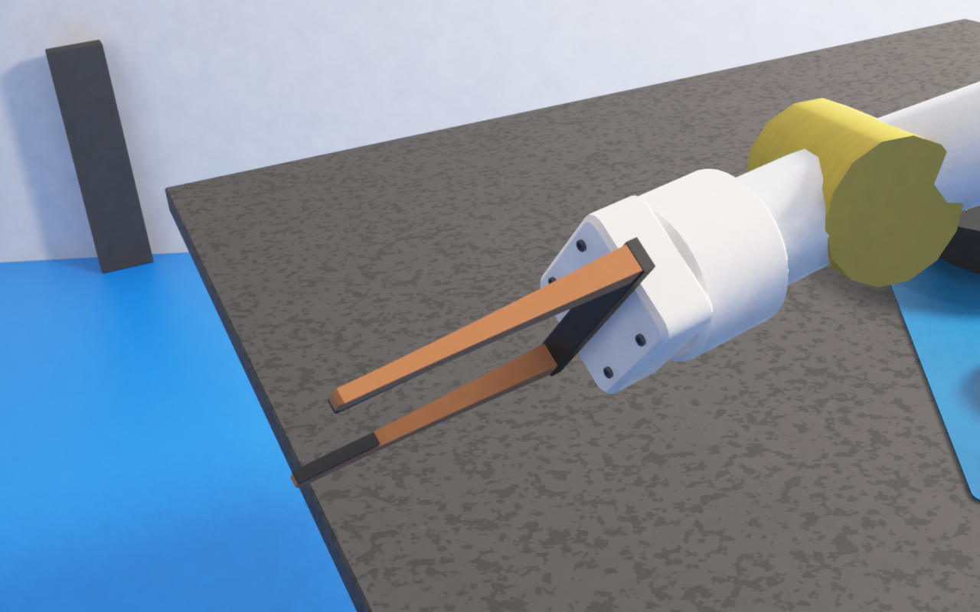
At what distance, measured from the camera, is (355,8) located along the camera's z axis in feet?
11.342

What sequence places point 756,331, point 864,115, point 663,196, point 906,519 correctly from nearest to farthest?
point 663,196, point 864,115, point 906,519, point 756,331

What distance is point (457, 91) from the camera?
3.514 m

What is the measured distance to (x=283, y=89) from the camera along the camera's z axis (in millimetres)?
3582

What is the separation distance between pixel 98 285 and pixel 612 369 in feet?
11.028

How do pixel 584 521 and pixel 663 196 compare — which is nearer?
pixel 663 196

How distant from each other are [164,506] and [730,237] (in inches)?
86.12

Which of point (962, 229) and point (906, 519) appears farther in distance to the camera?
point (962, 229)

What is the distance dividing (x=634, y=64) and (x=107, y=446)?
1663 mm

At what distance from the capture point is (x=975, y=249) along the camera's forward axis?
3.058ft

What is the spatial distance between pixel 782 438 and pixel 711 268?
313 mm

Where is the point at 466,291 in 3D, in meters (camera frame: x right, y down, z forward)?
(-0.019, -0.011, 1.036)

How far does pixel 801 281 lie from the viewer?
981 millimetres

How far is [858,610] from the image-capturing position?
622 millimetres

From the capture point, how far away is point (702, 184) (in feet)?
1.683

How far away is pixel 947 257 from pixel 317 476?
0.642m

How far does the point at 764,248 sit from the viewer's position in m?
0.503

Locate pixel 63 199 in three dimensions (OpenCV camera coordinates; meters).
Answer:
(-1.267, -0.318, 3.823)

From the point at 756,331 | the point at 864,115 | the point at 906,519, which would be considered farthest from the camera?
the point at 756,331

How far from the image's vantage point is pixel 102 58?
3.539m

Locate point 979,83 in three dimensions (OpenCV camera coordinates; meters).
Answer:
(0.208, -0.095, 0.547)

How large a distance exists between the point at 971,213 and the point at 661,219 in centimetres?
64.6
